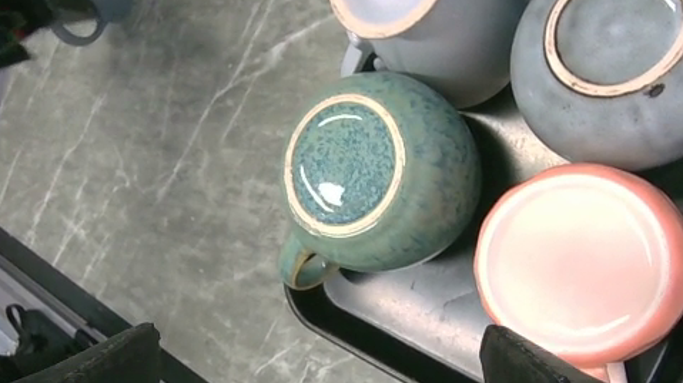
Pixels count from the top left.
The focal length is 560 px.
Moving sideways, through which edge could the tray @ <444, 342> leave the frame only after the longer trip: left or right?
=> Left
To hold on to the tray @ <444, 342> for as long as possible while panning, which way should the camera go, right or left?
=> Right
